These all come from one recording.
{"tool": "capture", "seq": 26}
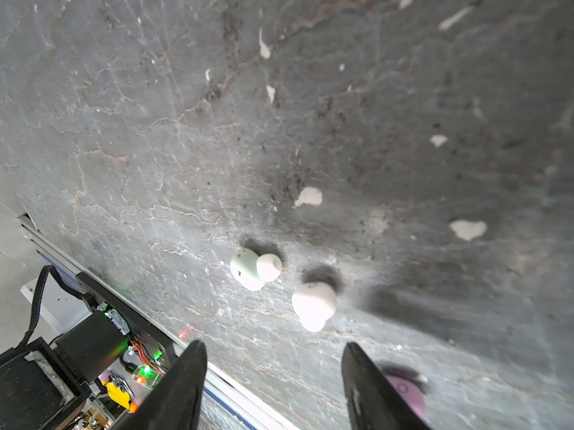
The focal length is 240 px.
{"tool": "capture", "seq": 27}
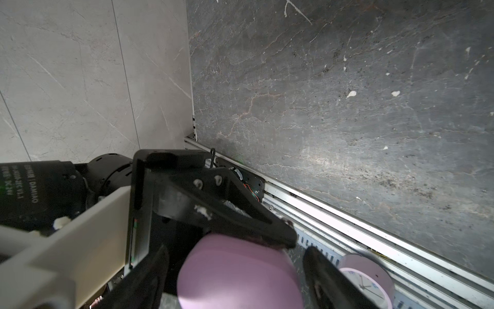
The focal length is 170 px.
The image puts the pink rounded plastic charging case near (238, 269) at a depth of 3 in.
